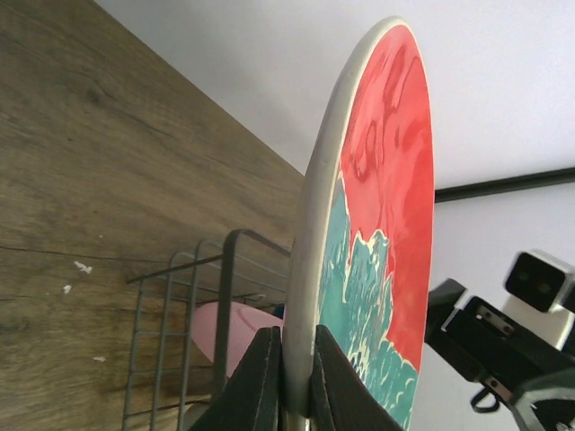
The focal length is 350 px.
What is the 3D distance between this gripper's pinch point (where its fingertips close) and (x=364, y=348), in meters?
0.096

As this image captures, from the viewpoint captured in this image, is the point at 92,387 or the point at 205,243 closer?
the point at 92,387

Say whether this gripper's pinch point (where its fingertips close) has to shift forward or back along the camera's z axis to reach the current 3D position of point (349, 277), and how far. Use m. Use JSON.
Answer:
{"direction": "forward", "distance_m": 0.060}

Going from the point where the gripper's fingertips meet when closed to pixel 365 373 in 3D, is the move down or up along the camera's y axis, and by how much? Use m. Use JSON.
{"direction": "down", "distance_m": 0.046}

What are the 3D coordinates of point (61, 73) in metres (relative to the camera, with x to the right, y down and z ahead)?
(-0.180, -0.114, 0.272)

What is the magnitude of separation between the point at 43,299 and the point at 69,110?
0.145 meters

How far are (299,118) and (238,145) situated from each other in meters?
0.102

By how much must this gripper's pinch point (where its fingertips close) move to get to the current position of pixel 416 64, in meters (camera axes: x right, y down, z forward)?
(0.058, -0.107, 0.068)

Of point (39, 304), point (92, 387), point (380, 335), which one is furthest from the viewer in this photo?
point (92, 387)

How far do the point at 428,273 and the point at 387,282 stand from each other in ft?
0.209

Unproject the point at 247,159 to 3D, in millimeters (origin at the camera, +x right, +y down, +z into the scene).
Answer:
(-66, -90, 535)

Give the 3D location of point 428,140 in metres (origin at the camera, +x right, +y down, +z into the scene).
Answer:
(0.082, -0.047, 0.210)

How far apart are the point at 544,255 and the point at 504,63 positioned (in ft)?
0.872

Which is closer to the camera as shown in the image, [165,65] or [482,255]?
[165,65]

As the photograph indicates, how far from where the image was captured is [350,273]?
0.156 m

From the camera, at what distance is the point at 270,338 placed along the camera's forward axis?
8.1 cm

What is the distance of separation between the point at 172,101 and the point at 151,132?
59mm

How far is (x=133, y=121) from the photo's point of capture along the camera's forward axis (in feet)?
1.093

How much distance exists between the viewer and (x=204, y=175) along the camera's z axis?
427mm

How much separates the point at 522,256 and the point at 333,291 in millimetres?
236

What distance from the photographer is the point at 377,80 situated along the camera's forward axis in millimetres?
145

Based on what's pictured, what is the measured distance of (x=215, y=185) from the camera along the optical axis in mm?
444

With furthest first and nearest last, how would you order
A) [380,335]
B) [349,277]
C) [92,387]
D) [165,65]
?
[165,65]
[92,387]
[380,335]
[349,277]

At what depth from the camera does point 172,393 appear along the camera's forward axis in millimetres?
326

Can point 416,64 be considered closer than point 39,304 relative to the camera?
Yes

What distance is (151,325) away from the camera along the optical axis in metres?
0.317

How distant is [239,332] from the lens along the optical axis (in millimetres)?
288
